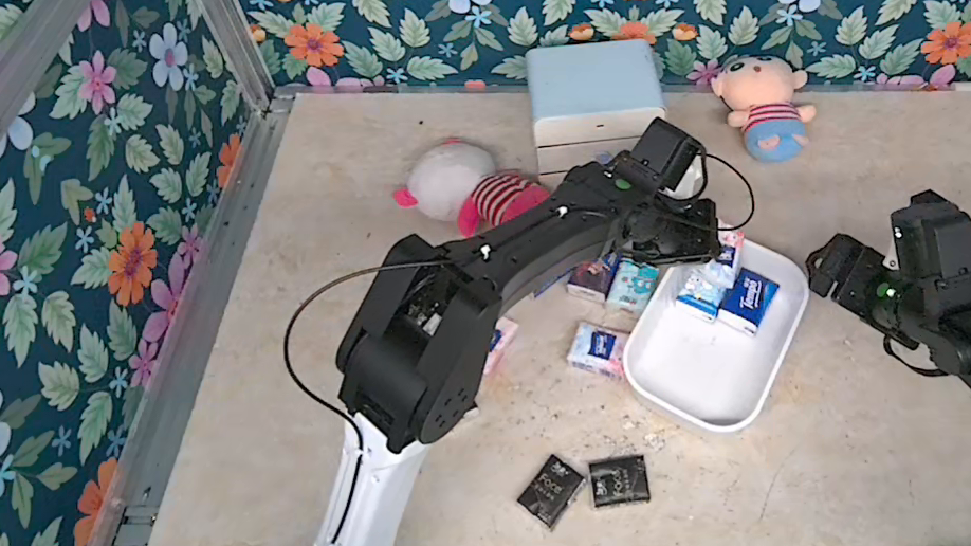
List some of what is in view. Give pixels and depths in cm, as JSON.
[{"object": "black packet", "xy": [615, 480], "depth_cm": 83.3}, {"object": "black packet", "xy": [554, 483], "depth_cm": 83.0}]
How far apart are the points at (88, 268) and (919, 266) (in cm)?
87.6
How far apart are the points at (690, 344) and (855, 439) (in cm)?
21.4
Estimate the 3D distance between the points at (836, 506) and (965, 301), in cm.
32.1
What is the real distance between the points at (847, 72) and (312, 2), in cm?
83.5
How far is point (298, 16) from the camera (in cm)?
115.7
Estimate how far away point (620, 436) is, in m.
0.88
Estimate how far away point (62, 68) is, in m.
0.83
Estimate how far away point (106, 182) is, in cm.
90.6
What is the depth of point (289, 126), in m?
1.19
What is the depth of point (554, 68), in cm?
103.8
